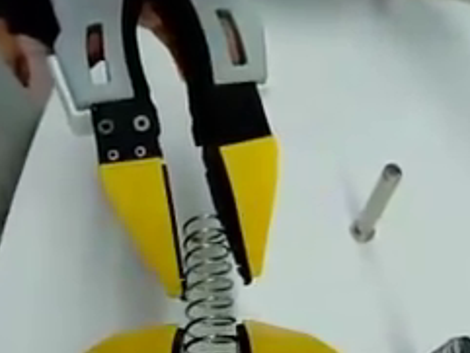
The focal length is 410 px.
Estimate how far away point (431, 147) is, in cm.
30.3
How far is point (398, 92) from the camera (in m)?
0.36
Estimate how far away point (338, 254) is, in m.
0.23
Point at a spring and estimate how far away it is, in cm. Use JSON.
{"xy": [211, 348], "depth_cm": 11.9}
